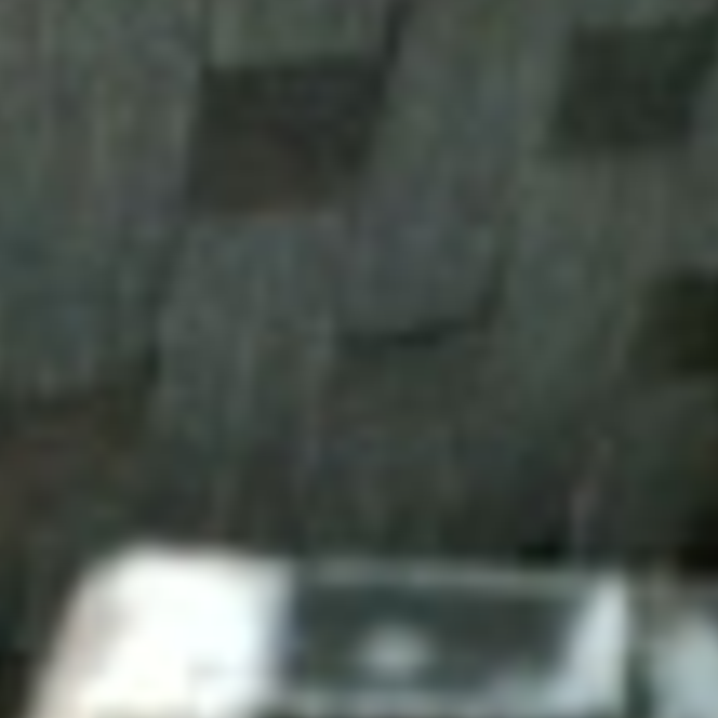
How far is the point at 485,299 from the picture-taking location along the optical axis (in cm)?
39.6

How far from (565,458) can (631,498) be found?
2.9 cm

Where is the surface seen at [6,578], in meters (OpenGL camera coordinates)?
(-0.065, -0.041, -0.379)

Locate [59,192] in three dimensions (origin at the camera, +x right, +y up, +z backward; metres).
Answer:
(-0.048, 0.027, -0.333)

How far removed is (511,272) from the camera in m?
0.40

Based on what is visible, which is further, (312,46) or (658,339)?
(658,339)

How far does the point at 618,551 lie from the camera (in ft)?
1.54

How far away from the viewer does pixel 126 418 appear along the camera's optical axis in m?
0.37

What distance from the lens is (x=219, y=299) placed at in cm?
36.3

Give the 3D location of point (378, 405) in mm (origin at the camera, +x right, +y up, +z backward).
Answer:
(4, -9, -399)

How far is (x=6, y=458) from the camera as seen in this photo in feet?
1.19

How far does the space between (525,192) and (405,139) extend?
33 millimetres

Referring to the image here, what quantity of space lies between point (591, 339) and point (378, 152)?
3.17 inches

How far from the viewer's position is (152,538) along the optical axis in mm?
391

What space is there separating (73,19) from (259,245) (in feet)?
0.20

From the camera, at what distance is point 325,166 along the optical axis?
357 millimetres

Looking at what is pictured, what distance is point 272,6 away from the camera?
1.088 feet

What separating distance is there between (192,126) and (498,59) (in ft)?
0.19

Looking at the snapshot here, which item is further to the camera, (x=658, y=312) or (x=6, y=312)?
(x=658, y=312)

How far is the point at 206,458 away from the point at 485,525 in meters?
0.08

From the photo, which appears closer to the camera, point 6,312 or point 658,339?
point 6,312
